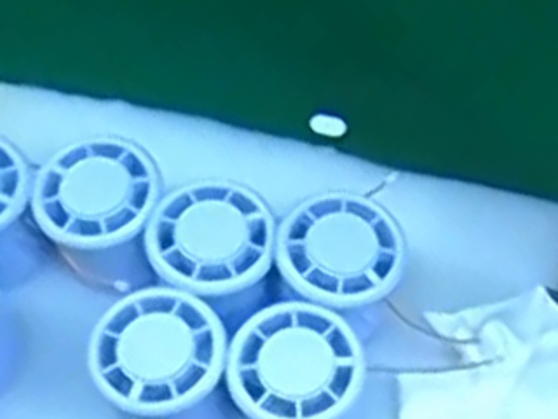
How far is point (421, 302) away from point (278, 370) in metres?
0.110

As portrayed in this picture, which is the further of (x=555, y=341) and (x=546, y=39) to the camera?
(x=546, y=39)

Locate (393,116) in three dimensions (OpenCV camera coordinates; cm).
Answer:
(6.7, -5.4, 69.0)

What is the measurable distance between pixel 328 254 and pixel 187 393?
0.084 m

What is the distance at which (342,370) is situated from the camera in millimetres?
486

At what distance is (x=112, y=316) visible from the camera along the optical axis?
19.86 inches

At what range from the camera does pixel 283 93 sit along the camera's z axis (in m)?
0.721

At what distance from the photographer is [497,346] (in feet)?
1.729

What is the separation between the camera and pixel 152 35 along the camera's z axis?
29.35 inches

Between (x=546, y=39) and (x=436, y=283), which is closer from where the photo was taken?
(x=436, y=283)

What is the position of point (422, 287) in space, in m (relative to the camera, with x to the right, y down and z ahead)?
(0.070, 0.038, 0.570)

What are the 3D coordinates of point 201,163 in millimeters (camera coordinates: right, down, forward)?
(-38, -23, 597)

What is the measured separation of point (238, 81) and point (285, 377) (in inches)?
11.46

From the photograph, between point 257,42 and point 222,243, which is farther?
point 257,42

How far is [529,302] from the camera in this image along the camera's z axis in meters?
0.542

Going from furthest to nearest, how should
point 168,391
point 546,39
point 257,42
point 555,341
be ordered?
point 257,42 → point 546,39 → point 555,341 → point 168,391

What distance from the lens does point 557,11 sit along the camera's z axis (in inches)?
25.68

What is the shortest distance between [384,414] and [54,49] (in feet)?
1.192

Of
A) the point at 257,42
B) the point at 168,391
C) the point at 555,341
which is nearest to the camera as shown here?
the point at 168,391

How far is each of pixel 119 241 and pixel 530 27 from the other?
0.270 metres

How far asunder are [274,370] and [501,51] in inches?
10.20

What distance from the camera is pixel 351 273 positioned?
1.654ft

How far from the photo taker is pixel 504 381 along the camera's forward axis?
0.523m
